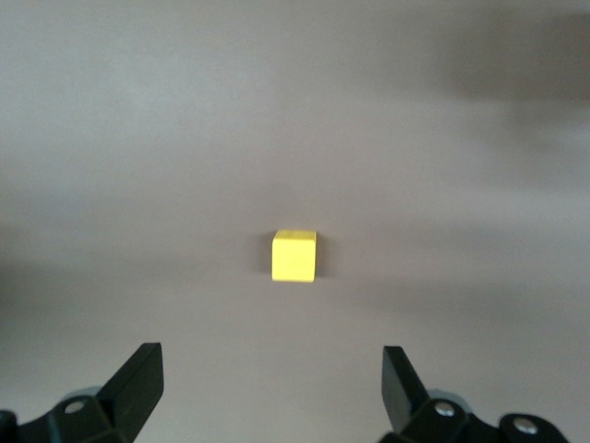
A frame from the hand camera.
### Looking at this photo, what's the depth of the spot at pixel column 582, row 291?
0.462 meters

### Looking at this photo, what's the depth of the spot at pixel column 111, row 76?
0.459 meters

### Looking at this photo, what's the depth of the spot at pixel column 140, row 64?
0.453 meters

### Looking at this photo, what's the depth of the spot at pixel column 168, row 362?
0.533 meters

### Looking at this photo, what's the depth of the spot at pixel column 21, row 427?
0.107 meters

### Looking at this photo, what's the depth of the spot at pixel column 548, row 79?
0.417 meters

